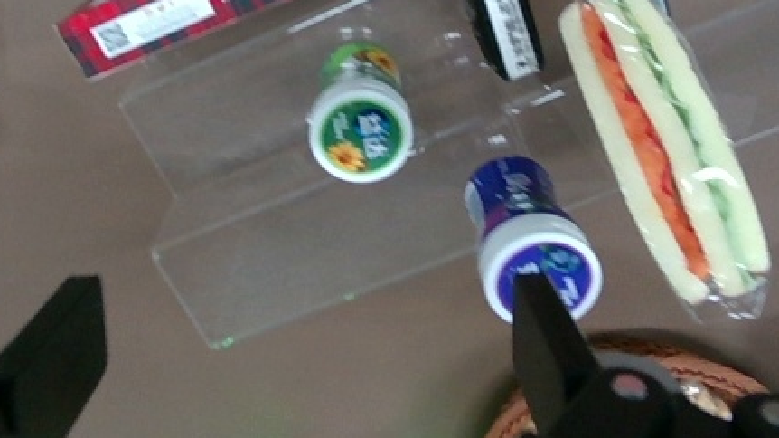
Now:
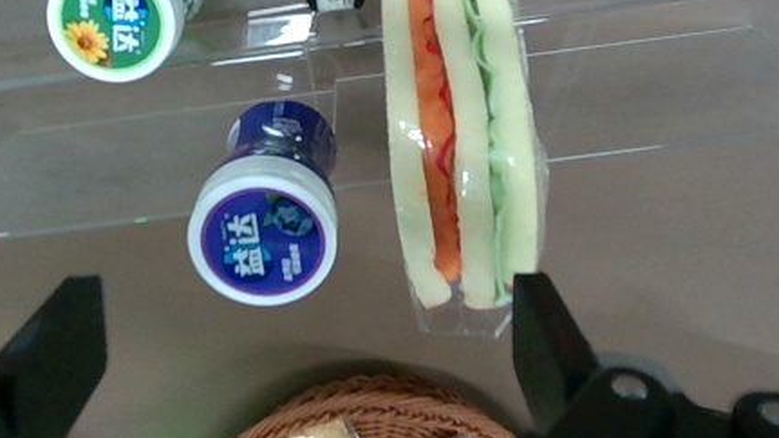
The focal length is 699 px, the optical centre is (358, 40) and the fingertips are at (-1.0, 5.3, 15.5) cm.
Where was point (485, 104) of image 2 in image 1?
[688, 134]
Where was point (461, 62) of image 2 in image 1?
[658, 105]
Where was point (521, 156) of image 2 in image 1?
[730, 168]
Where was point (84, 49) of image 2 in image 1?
[344, 163]
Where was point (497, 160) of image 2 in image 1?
[713, 177]
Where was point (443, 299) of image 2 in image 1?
[704, 294]
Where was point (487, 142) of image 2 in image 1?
[699, 164]
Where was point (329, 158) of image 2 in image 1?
[554, 195]
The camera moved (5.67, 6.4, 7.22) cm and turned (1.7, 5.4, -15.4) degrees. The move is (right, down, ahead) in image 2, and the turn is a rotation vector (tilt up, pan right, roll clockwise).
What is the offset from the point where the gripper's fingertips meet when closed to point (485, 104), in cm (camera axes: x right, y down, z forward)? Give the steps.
Same point in image 1: (688, 134)
Lens distortion: small
Corrected for the turn = (688, 134) rotated by (-1.7, -5.4, 15.4) degrees = (575, 224)
Disparity in y = 224 - 104 = 120 px
Pixels from centre = 224 - 40 = 184 px
Depth = (focal length * move down - pixels from centre * move ahead) / disparity = (699 * 6.4 - 184 * 7.22) / 120 = (4473.6 - 1328.48) / 120 = 3145.12 / 120 = 26.2 cm
Right of the camera = (x - centre x) * depth / focal length = (485 - 358) * 26.2 / 699 = 4.8 cm
Down from the camera = (y - centre y) * depth / focal length = (104 - 40) * 26.2 / 699 = 2.4 cm
From the fingertips = (right, down, depth) - fingertips = (4.8, 2.4, 26.2) - (-1.0, 5.3, 15.5) = (5.8, -2.9, 10.7) cm
Is that point where the fingertips would close? no
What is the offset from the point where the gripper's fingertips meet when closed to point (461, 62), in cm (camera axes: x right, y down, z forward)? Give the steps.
Same point in image 1: (658, 105)
Lens distortion: small
Corrected for the turn = (658, 105) rotated by (-1.7, -5.4, 15.4) degrees = (555, 190)
Disparity in y = 190 - 62 = 128 px
Pixels from centre = 190 - 40 = 150 px
Depth = (focal length * move down - pixels from centre * move ahead) / disparity = (699 * 6.4 - 150 * 7.22) / 128 = (4473.6 - 1083) / 128 = 3390.6 / 128 = 26.5 cm
Right of the camera = (x - centre x) * depth / focal length = (461 - 358) * 26.5 / 699 = 3.9 cm
Down from the camera = (y - centre y) * depth / focal length = (62 - 40) * 26.5 / 699 = 0.8 cm
From the fingertips = (right, down, depth) - fingertips = (3.9, 0.8, 26.5) - (-1.0, 5.3, 15.5) = (4.9, -4.5, 11.0) cm
Is that point where the fingertips would close? no
